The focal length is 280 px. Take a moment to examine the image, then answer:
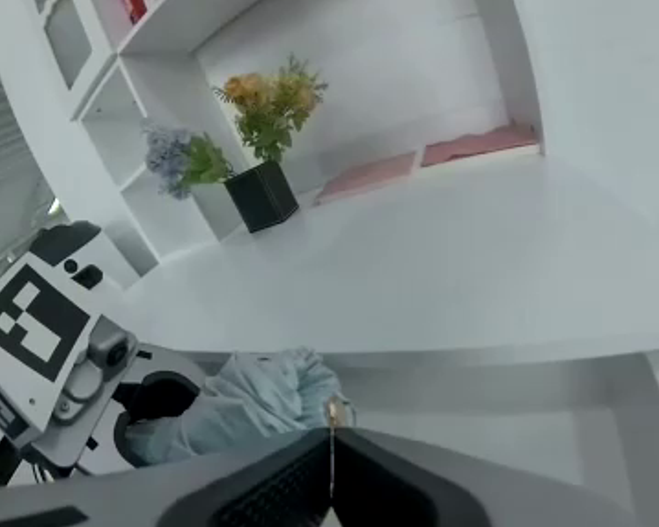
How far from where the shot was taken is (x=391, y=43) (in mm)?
513

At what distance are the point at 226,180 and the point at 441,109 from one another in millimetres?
486

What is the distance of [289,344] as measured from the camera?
20.3cm

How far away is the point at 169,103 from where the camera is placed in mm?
572

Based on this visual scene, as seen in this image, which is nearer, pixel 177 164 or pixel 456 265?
pixel 456 265

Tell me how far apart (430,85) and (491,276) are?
1.792 feet

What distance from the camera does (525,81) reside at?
33.6 cm

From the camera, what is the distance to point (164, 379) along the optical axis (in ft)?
0.573

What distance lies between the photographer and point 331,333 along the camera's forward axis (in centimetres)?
19.5

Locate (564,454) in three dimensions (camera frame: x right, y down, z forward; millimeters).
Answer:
(186, 148, 147)

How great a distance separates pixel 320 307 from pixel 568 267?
19.2 centimetres

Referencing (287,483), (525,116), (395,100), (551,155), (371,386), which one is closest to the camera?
(287,483)

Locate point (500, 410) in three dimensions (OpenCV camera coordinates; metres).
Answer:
(0.155, 0.131, 0.204)

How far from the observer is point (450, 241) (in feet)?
0.790

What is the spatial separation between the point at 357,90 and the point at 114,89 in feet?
2.022

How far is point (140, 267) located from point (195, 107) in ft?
3.026

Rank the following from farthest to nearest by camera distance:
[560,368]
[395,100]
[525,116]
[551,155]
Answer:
[395,100] > [525,116] > [551,155] > [560,368]

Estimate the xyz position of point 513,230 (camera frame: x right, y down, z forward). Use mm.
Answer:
(162, -31, 216)

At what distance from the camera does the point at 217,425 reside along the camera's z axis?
0.124m

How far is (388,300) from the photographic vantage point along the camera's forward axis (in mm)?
203

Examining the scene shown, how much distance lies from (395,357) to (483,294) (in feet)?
0.242

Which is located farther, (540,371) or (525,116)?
(525,116)

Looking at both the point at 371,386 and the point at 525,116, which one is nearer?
the point at 371,386
